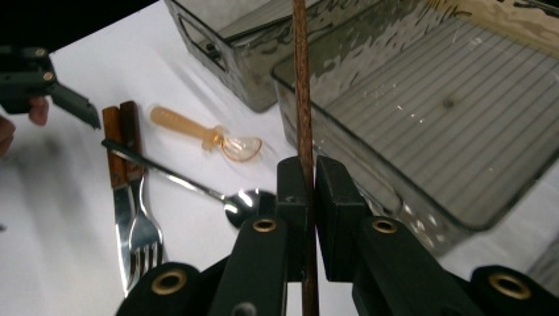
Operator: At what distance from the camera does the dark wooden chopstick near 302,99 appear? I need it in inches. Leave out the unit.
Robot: 4.2
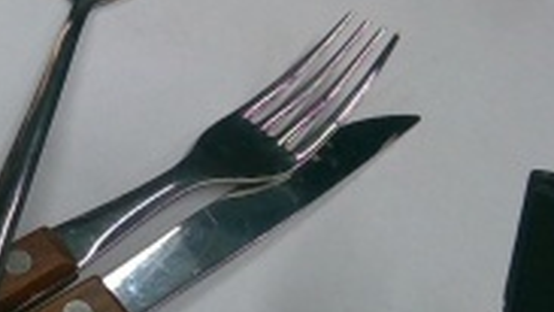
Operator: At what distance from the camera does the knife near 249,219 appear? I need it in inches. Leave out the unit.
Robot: 6.2
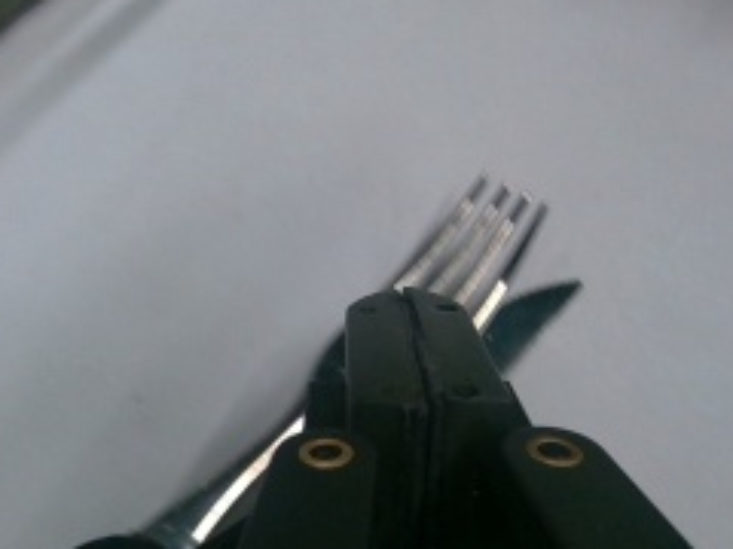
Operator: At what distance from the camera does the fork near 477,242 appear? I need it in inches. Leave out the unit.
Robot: 6.6
